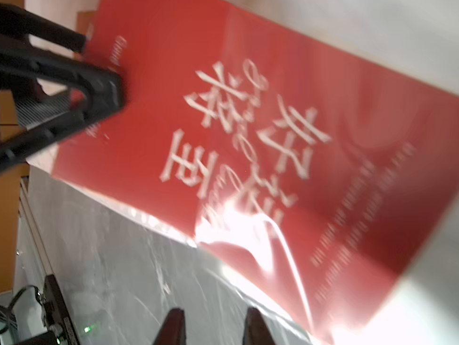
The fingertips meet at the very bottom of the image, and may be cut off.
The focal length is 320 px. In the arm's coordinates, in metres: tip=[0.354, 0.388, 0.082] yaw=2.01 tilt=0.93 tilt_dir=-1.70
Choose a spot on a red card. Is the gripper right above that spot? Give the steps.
Red card: at (258, 138)
Spot straight below the gripper: (296, 283)
Gap right in the image ≈ -0.014 m
Gap up in the image ≈ 0.052 m
Image right, in the arm's axes = (cos(yaw), sin(yaw)) = (cos(2.01), sin(2.01)) = (-0.425, 0.905)
Image up, in the arm's axes = (-sin(yaw), cos(yaw)) = (-0.905, -0.425)
Move = gap right × image right + gap up × image up = -0.014 × (-0.425, 0.905) + 0.052 × (-0.905, -0.425) = (-0.041, -0.035) m
New position = tip + move = (0.354, 0.388) + (-0.041, -0.035) = (0.313, 0.353) m
Distance to move = √((-0.041)² + (-0.035)²) = 0.054 m
Lined up (within 0.02 m)? 0.054 ≥ 0.02, so no
